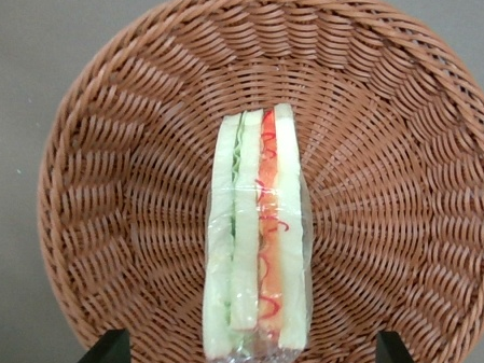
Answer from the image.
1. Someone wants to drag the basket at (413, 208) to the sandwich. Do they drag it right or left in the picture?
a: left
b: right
a
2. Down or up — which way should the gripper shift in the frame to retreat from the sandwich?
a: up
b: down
b
